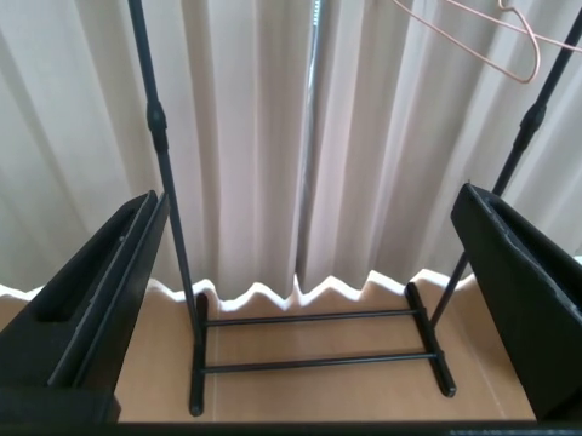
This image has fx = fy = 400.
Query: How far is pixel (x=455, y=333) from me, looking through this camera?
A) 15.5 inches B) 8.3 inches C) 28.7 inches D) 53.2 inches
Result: D) 53.2 inches
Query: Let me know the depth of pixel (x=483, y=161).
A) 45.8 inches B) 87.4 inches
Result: A) 45.8 inches
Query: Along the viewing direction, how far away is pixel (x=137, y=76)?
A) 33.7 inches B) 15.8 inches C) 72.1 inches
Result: A) 33.7 inches
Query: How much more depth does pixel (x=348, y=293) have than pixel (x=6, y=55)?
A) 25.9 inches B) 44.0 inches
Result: A) 25.9 inches
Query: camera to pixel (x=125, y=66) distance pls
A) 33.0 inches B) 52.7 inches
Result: A) 33.0 inches
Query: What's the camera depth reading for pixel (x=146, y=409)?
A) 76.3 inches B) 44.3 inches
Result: B) 44.3 inches
